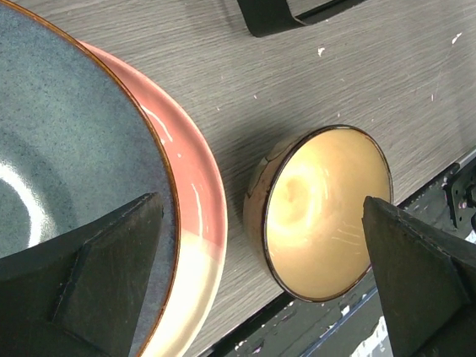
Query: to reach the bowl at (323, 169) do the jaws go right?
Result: Yes.
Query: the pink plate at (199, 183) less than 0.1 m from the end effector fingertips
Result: Yes.
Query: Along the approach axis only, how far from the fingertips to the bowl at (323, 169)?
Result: That'd be 0.105 m.
